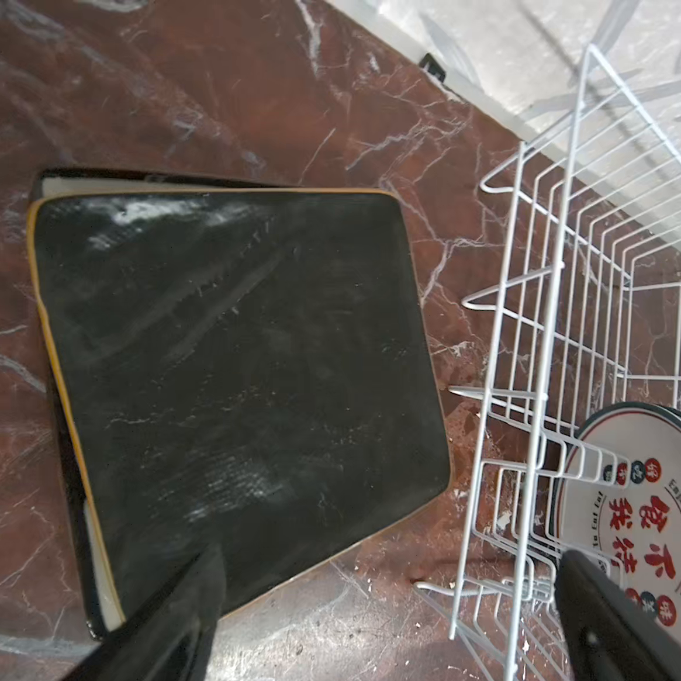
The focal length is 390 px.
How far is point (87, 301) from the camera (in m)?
0.175
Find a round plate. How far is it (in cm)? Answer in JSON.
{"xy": [666, 522], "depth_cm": 30.4}
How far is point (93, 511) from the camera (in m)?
0.175
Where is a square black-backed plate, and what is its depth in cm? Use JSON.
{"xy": [233, 320], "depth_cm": 20.9}
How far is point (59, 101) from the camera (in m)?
0.207
